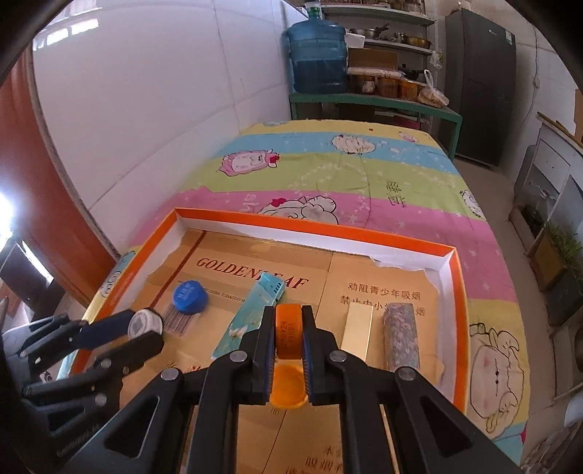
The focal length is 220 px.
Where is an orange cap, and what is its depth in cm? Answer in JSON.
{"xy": [289, 330], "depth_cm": 10.2}
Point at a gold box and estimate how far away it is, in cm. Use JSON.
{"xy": [357, 328], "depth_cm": 13.9}
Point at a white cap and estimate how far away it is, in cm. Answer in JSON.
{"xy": [144, 323], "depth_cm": 13.1}
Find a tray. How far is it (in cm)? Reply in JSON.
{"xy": [292, 222], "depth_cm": 20.3}
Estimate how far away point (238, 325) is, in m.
0.154
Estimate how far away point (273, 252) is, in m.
0.217
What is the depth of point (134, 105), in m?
0.224
